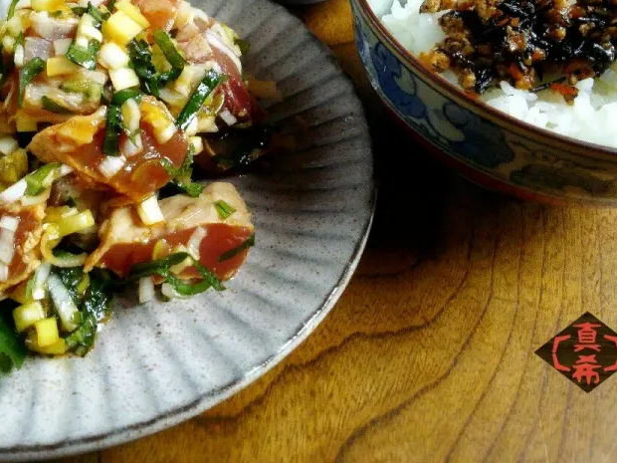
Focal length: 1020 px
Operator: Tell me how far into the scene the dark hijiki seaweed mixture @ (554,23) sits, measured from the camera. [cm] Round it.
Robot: 33 centimeters
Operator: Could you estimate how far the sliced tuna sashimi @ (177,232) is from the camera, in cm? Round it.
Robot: 30 centimeters
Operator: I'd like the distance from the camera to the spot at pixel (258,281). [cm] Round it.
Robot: 30 centimeters
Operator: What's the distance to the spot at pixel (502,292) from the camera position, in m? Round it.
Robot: 0.31 meters
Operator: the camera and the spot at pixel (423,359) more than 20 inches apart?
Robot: no
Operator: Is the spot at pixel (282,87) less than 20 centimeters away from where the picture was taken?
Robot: no
